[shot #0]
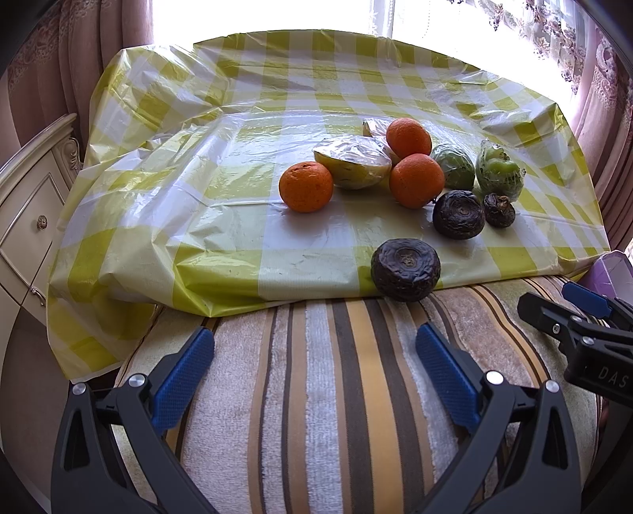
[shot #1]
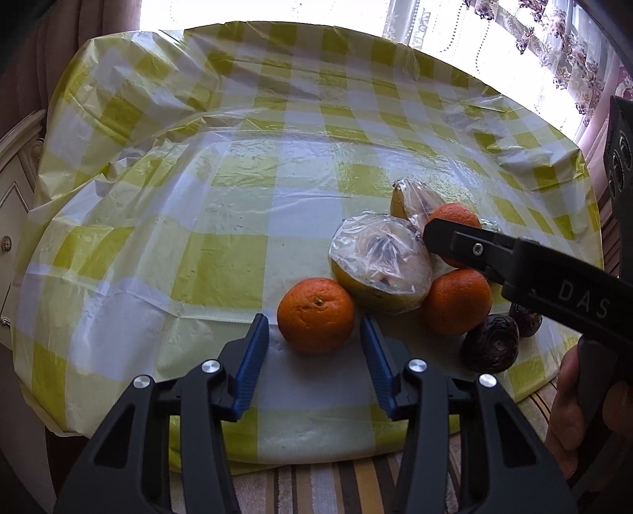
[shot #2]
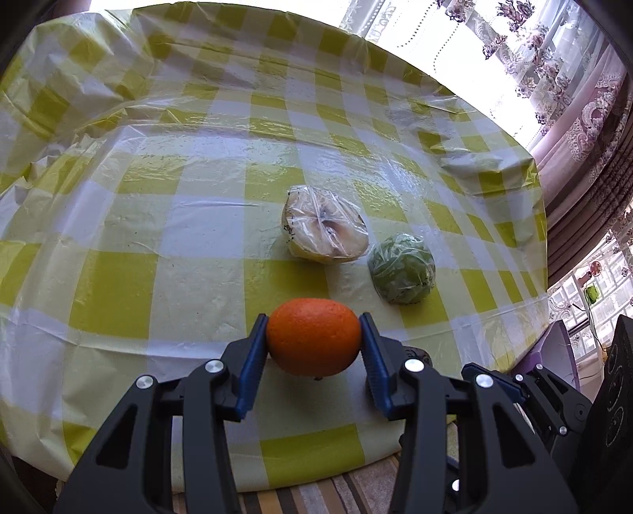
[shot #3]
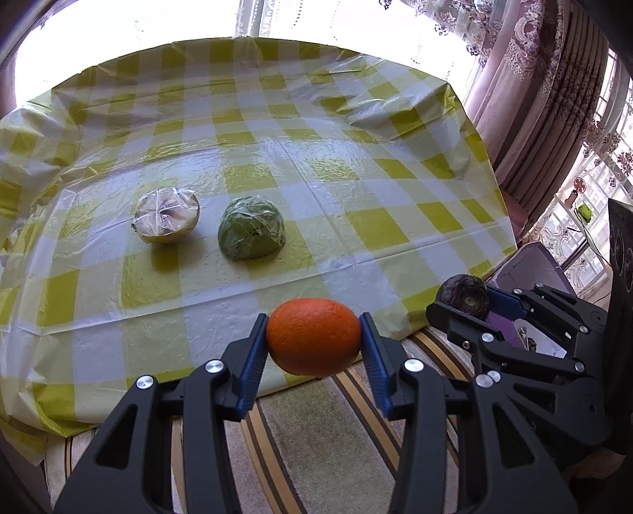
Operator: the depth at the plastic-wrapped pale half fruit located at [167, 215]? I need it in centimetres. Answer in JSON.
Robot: {"value_cm": 17.2}
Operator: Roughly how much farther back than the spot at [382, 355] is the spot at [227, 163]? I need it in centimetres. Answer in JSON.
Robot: {"value_cm": 19.5}
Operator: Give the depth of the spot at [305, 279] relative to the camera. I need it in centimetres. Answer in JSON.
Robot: {"value_cm": 19.5}
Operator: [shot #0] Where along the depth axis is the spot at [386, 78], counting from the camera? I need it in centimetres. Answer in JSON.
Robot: {"value_cm": 45.1}
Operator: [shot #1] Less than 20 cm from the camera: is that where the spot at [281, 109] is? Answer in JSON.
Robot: {"value": false}
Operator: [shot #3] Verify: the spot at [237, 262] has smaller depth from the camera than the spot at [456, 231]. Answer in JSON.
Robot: {"value": true}
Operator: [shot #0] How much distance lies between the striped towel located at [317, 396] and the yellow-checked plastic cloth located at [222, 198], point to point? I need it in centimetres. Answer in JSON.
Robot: {"value_cm": 15.9}
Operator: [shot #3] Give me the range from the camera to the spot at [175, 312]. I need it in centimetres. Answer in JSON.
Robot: {"value_cm": 15.5}
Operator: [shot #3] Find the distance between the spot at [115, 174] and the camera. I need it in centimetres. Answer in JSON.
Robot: {"value_cm": 23.5}
